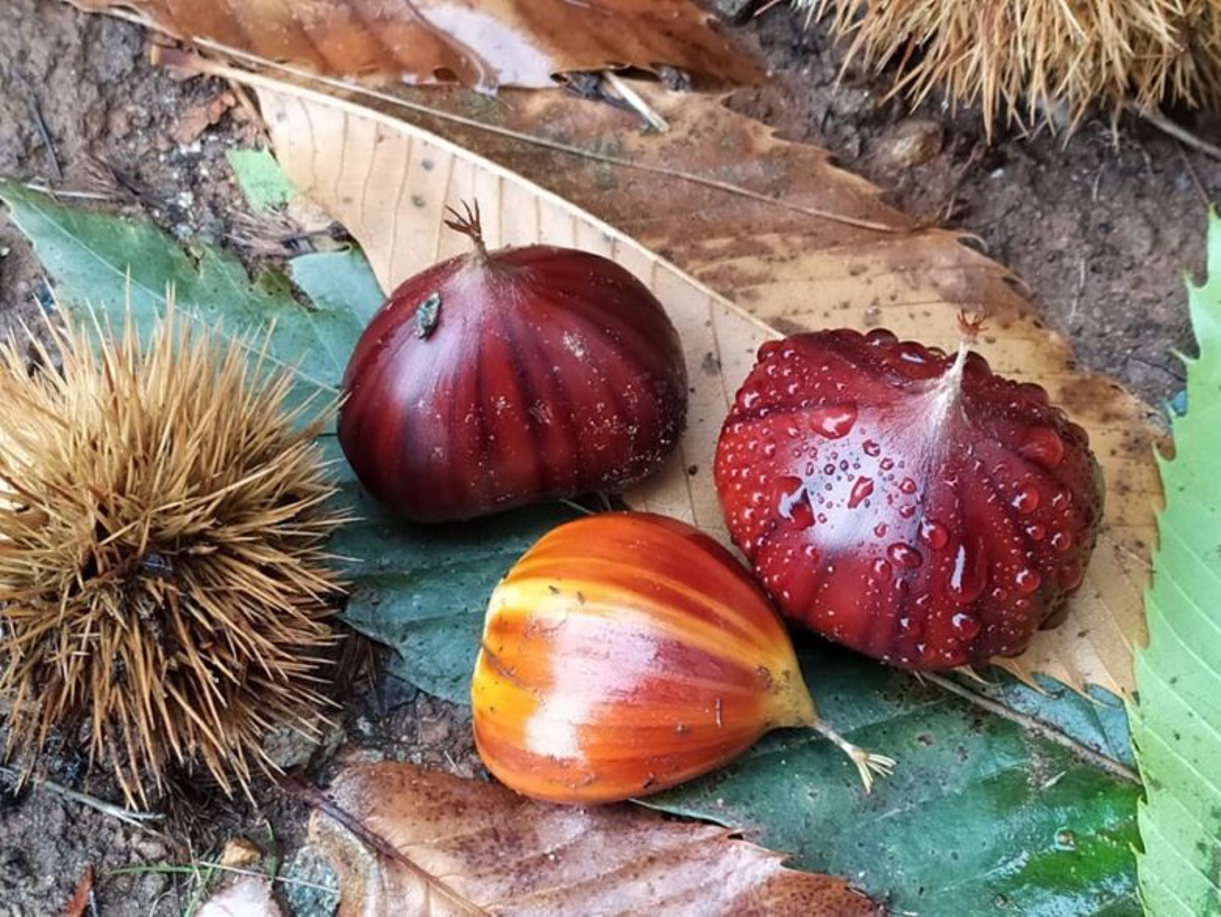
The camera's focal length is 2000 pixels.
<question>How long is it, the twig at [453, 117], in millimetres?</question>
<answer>82 millimetres.</answer>
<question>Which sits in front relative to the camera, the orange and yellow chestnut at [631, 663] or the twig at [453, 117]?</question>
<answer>The orange and yellow chestnut.</answer>
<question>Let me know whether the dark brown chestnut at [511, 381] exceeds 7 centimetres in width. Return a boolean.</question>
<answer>False</answer>
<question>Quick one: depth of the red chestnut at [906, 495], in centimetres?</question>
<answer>16.0 centimetres.</answer>
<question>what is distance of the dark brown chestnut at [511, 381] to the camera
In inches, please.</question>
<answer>6.7 inches.</answer>
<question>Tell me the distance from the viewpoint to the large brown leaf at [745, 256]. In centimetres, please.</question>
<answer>19.3 centimetres.</answer>
